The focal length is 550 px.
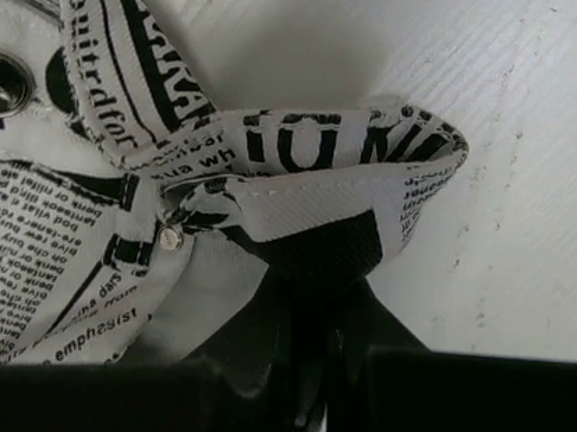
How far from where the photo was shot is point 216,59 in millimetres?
138

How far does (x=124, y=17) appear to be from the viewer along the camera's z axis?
0.381 feet

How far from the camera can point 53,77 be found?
0.122 m

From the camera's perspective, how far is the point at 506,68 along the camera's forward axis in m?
0.139

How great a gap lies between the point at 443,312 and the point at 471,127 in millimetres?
65

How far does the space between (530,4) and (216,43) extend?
0.079 metres

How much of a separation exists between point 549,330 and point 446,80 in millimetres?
100

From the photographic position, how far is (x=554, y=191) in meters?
0.157

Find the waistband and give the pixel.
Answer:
[317,159]

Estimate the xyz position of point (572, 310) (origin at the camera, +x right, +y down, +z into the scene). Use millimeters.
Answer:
(94, 31, 181)

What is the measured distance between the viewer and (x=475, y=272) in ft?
0.565

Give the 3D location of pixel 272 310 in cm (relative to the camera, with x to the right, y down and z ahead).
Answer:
(-0.3, 1.8, 10.5)

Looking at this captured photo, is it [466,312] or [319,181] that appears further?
[466,312]

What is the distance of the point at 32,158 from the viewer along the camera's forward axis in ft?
0.427

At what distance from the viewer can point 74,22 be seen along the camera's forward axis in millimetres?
113

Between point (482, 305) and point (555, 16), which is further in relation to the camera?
point (482, 305)

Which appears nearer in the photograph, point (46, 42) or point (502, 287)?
point (46, 42)

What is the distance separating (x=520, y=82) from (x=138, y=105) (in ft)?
0.315
